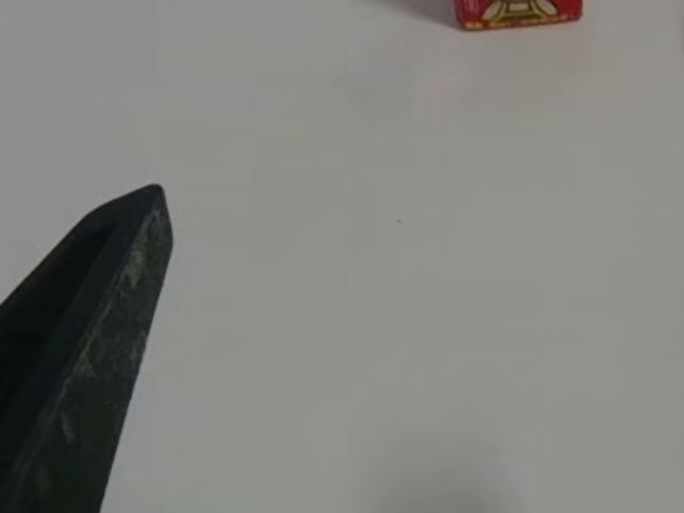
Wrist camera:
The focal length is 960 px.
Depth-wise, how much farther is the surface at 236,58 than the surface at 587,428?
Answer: about 12.4 centimeters
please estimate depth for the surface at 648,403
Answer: about 26.0 centimeters
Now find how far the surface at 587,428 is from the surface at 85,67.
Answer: about 25.0 centimeters
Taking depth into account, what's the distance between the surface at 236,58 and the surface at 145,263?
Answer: about 28.6 centimeters
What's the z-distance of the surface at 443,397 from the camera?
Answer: about 27.4 centimeters
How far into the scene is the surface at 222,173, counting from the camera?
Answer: about 34.5 centimeters
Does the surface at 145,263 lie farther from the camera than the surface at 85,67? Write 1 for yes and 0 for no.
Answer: 0
